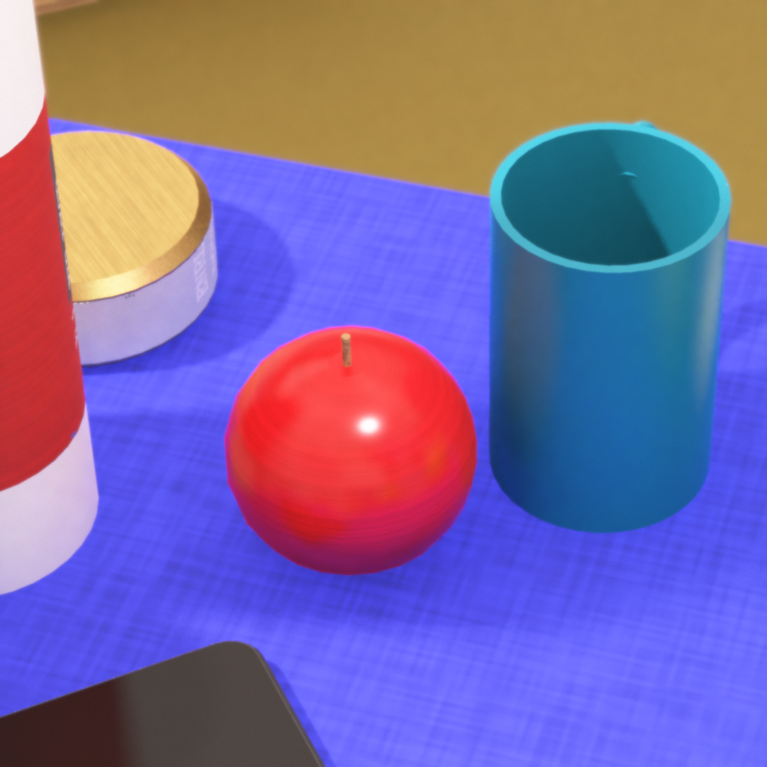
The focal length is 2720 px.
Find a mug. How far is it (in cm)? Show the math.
Pixel: (605, 334)
Edges: (607, 532), (611, 123)
Size in the image = √((611 - 607)² + (532 - 123)²) = 409 px
True size ≈ 12.0 cm
Distance = focal length × true size / size in the image = 2720 × 12.0 / 409 = 79.8 cm
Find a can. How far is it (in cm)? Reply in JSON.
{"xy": [133, 242], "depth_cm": 84.8}
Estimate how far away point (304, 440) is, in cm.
74.7
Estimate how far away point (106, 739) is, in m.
0.735
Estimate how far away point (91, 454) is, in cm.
80.0
